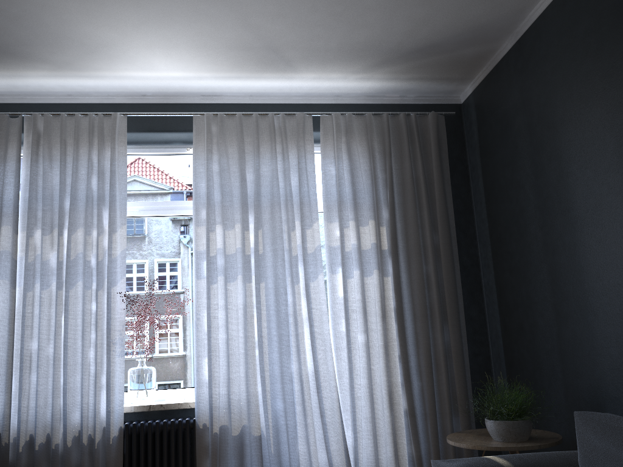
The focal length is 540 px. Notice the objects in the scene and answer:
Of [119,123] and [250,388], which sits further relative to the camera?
[119,123]

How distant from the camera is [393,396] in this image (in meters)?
3.51

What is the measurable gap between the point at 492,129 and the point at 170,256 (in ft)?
8.05

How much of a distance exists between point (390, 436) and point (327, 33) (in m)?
2.57

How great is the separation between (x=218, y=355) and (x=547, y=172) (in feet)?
7.43

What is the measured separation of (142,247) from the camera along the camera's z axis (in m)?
3.92

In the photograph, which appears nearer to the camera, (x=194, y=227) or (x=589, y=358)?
(x=589, y=358)

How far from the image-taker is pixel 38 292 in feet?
11.2

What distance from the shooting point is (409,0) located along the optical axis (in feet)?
9.84

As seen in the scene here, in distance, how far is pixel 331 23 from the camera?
3.17 meters

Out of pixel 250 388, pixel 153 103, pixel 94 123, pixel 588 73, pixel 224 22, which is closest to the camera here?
pixel 588 73

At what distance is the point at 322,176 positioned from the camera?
3803mm

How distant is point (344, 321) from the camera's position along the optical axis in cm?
360

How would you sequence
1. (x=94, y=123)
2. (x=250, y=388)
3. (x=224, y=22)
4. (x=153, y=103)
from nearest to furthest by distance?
(x=224, y=22) → (x=250, y=388) → (x=94, y=123) → (x=153, y=103)

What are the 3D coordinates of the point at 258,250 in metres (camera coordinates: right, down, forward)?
(-0.35, 0.06, 3.58)

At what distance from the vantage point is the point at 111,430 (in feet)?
10.7

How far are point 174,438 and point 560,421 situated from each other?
7.54 ft

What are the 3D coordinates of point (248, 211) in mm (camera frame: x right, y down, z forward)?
(-424, -208, 3631)

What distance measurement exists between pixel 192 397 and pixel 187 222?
1.25 m

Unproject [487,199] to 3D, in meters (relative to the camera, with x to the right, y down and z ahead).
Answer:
(1.25, -0.30, 3.84)

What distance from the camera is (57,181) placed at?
356 cm

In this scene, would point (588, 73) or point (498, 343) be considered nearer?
point (588, 73)

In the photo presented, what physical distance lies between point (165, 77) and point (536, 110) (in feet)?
7.87
